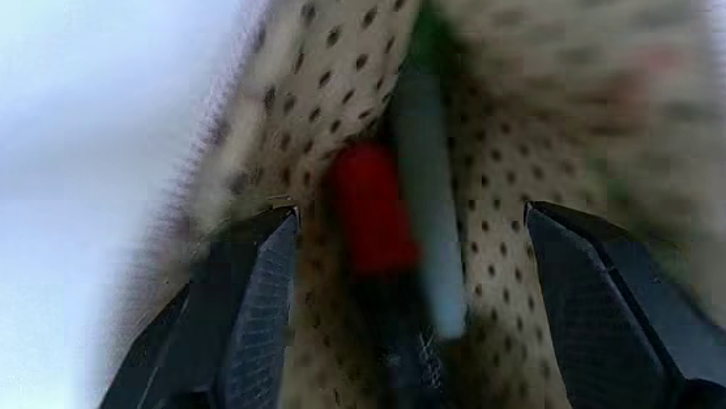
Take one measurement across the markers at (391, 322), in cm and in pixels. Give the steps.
Physical size ≈ 1.8 cm
Edges: (369, 328), (427, 313)
Size in pixels = √((427 - 369)² + (328 - 313)²) = 60 px
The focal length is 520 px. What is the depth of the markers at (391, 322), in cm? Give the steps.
Distance = focal length · physical size / size in pixels = 520 · 1.8 / 60 = 15.6 cm
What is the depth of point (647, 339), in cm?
6.2
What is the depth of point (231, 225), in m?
0.082
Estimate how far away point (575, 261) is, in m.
0.080
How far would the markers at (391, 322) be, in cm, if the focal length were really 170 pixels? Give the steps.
Distance = focal length · physical size / size in pixels = 170 · 1.8 / 60 = 5.1 cm
